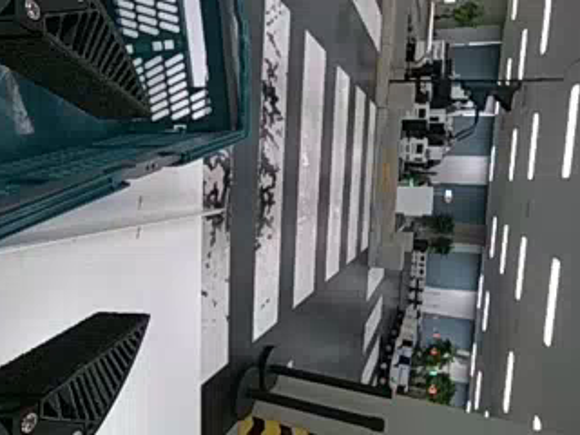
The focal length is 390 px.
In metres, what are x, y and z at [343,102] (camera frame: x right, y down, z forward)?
(0.578, -1.250, 4.253)

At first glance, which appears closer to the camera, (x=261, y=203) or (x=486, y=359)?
(x=261, y=203)

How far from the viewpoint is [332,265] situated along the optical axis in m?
4.366

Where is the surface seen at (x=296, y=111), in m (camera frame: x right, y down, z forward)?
(0.048, -0.811, 2.997)

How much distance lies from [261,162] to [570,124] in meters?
5.036

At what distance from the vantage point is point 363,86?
516.0 cm

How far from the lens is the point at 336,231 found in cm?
441.6

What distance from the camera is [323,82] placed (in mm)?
3573

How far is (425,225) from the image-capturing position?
48.192 feet

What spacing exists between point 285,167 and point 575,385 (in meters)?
4.271

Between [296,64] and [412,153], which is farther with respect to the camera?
[412,153]

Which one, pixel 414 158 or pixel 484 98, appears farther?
pixel 414 158

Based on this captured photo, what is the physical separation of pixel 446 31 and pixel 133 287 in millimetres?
15451

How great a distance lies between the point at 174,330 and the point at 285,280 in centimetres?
250.8

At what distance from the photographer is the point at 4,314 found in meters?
0.348

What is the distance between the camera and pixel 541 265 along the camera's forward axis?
636.1 centimetres

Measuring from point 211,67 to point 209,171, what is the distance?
160.9 centimetres

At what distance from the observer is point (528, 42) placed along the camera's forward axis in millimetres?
8678

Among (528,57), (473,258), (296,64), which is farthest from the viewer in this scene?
(473,258)

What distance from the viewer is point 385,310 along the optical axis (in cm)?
941.3

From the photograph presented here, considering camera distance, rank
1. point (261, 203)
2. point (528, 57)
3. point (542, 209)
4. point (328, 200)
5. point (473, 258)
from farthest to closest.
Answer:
1. point (473, 258)
2. point (528, 57)
3. point (542, 209)
4. point (328, 200)
5. point (261, 203)

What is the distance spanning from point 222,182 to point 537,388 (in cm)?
619.4

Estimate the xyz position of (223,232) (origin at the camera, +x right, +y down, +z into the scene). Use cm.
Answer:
(-36.1, 8.4, 214.9)
